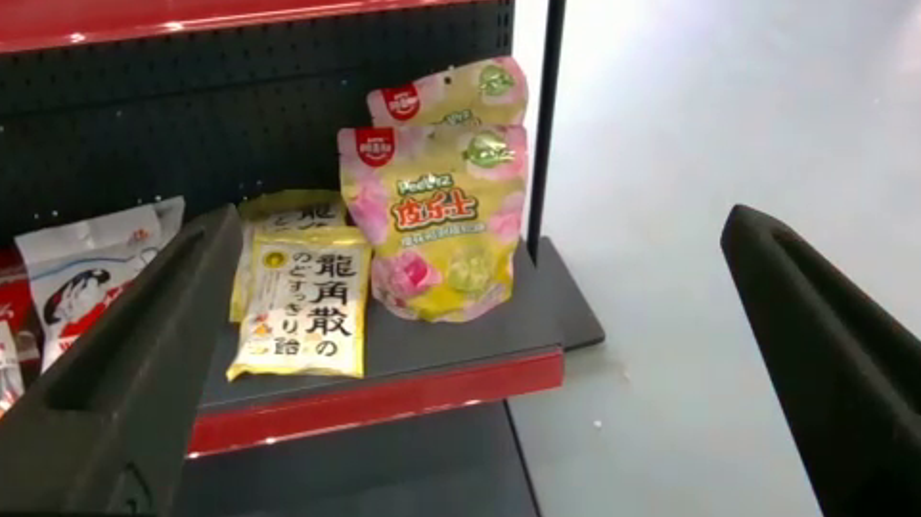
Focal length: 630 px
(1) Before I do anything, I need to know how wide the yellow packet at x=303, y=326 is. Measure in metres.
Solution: 0.119 metres
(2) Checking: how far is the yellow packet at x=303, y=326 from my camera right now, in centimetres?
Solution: 63.0 centimetres
